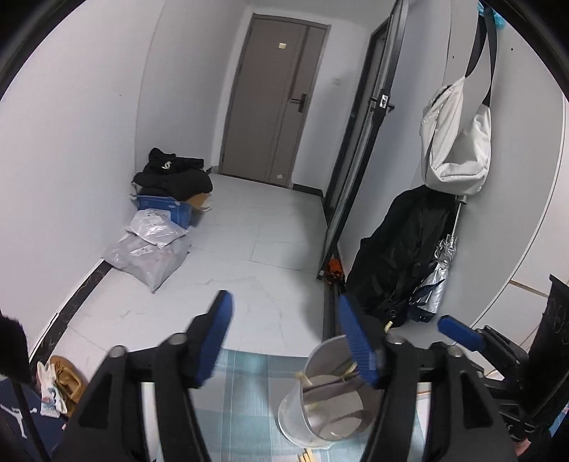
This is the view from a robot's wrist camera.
For the log: distance between pixel (x=259, y=61) and pixel (x=319, y=203) (cm)? 171.0
Seen from the camera, which is farther off, pixel (x=132, y=96) or pixel (x=319, y=203)? pixel (x=319, y=203)
Of the two, pixel (x=325, y=262) and pixel (x=259, y=61), which is closest to the camera? pixel (x=325, y=262)
